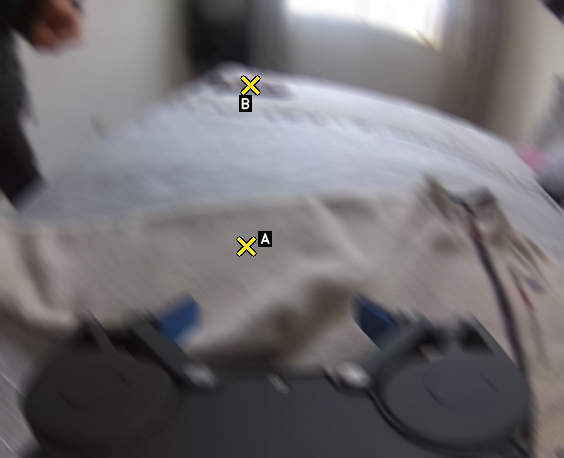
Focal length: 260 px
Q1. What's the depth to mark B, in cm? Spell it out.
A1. Eighty-four centimetres

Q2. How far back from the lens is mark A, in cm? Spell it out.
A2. Twenty-eight centimetres

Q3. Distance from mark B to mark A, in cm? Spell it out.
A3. Eighty centimetres

